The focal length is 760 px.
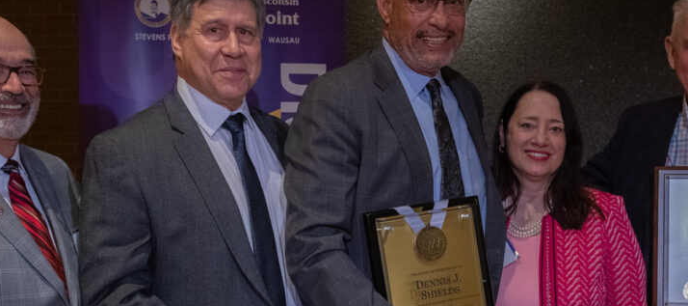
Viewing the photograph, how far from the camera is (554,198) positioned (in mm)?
2620

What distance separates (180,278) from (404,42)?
975 mm

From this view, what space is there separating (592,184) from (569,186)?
0.61m

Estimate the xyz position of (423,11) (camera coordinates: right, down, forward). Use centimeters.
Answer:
(25, -44, 238)

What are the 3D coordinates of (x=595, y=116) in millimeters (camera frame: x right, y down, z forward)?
(1698, -247, 5140)

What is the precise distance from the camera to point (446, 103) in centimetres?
249

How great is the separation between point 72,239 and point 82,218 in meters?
0.26

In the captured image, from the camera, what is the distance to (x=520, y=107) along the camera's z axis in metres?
2.70

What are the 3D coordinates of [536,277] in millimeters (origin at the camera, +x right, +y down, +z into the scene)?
(635, 410, 2524)

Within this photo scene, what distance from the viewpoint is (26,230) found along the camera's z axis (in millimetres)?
2201

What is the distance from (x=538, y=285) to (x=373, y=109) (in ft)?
2.74

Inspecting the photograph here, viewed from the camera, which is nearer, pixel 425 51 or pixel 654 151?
pixel 425 51

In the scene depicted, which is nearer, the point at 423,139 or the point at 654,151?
the point at 423,139

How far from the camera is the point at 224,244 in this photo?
2.15m

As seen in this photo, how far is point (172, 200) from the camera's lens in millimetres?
2133

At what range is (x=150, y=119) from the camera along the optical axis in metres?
2.24

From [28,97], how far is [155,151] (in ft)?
1.76

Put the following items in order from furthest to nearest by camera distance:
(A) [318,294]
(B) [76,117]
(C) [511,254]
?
(B) [76,117] → (C) [511,254] → (A) [318,294]

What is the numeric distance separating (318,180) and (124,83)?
2609 millimetres

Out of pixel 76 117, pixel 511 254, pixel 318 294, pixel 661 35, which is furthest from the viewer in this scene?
pixel 76 117

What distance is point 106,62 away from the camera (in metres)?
4.39

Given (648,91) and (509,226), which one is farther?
(648,91)

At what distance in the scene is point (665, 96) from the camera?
16.7 feet
